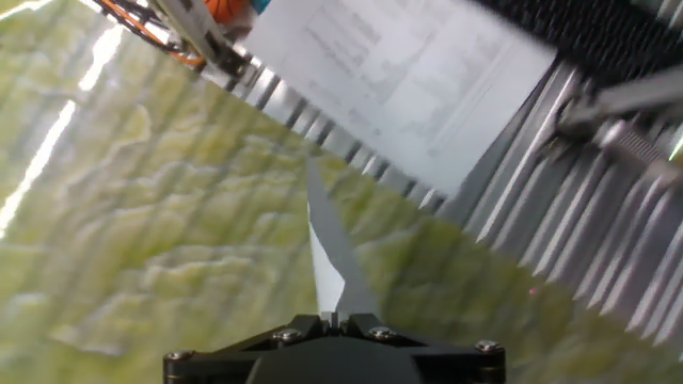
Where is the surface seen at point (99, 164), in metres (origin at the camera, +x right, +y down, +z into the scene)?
(-0.268, -0.025, 0.529)

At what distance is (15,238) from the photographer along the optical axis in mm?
522

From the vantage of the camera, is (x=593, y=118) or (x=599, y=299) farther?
(x=599, y=299)

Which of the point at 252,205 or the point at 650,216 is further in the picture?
the point at 650,216

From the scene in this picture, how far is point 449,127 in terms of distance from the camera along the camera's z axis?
55.9 centimetres

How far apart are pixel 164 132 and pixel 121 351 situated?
24.5cm

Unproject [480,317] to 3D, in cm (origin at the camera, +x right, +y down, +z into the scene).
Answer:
(15.8, 15.1, 56.2)

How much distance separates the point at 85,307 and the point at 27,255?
3.31 inches

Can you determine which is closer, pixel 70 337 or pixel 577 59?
pixel 70 337

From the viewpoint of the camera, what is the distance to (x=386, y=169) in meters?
0.554

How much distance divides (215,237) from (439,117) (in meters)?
0.289

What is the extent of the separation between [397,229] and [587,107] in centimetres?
25.1

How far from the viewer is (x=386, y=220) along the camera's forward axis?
0.553 metres

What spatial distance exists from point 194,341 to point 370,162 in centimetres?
28.1

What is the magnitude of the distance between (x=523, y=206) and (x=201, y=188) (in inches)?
14.64

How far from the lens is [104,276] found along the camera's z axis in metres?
0.529

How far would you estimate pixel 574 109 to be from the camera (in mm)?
551

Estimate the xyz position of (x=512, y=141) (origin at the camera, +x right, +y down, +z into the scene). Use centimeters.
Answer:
(19.7, -5.4, 56.8)

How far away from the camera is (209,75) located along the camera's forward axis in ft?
1.769

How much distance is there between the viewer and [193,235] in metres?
0.536

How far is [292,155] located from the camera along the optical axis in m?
0.545
